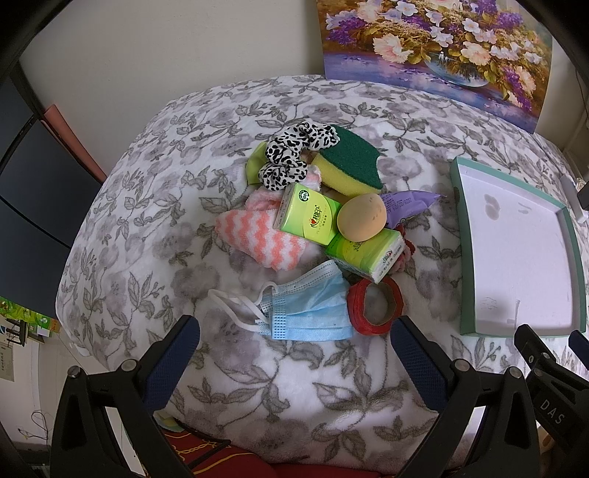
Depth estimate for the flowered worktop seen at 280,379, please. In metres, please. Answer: 0.191
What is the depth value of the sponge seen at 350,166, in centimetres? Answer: 20.8
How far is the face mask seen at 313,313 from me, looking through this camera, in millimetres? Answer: 191
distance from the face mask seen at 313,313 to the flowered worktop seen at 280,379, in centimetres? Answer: 7.5
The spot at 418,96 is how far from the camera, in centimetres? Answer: 34.0
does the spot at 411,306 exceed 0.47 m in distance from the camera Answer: no
